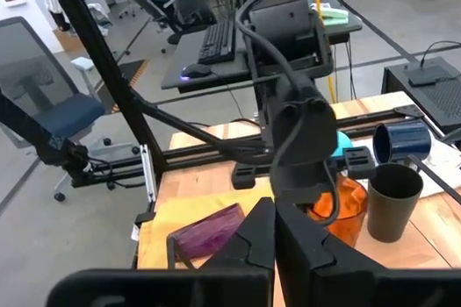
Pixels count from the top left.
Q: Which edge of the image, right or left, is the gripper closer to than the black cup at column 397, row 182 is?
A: Left
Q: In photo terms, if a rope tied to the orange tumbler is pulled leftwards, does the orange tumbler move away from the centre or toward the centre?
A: Toward the centre
